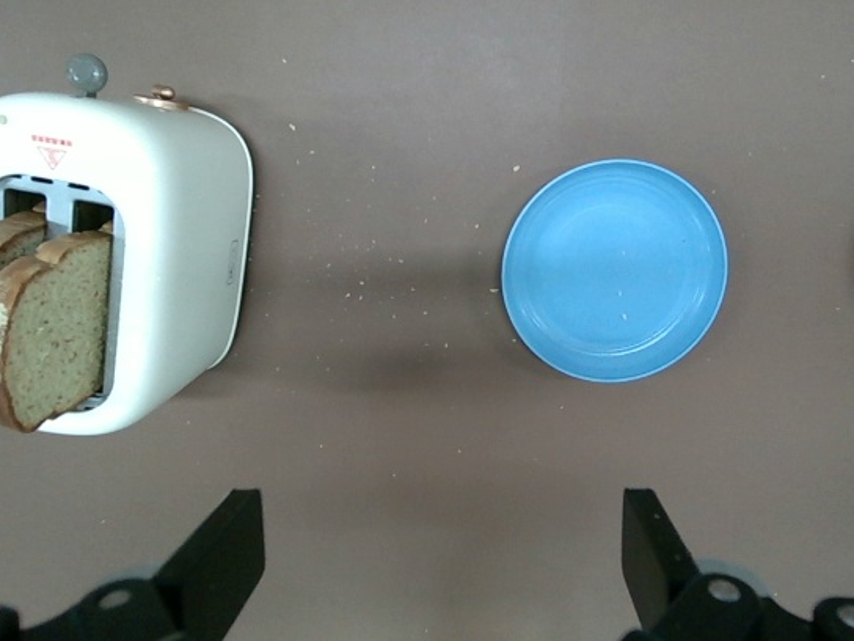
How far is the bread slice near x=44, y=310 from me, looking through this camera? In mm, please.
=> 344
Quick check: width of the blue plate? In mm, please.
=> 198
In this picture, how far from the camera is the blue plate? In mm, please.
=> 546
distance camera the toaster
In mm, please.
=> 379
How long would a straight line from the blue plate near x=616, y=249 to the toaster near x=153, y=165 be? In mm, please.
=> 369
